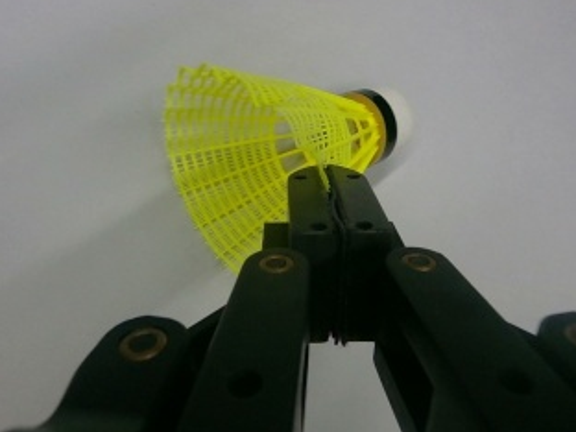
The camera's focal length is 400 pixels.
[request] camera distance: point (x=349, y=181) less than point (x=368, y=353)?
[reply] Yep.
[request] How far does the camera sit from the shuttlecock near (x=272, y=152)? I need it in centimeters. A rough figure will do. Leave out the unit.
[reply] 14
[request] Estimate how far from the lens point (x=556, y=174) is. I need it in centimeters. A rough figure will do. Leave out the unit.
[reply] 18
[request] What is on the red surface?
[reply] The surface is pale grey-white, not red; a shuttlecock is on it
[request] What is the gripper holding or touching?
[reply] A yellow shuttlecock's mesh skirt
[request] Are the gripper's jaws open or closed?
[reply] The jaws are closed together.
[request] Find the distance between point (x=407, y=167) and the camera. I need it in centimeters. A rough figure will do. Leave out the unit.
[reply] 16
